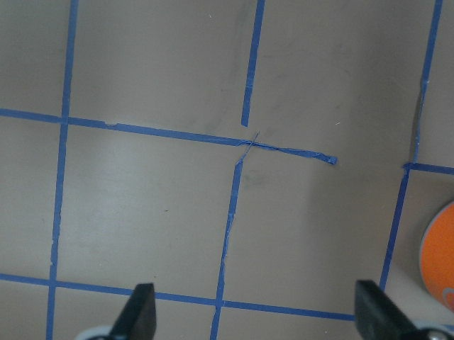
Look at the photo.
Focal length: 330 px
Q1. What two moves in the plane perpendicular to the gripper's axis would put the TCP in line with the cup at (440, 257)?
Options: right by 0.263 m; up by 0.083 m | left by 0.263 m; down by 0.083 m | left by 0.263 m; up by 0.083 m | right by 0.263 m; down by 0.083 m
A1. right by 0.263 m; down by 0.083 m

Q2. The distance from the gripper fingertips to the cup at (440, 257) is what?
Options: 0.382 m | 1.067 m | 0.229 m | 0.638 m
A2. 0.382 m

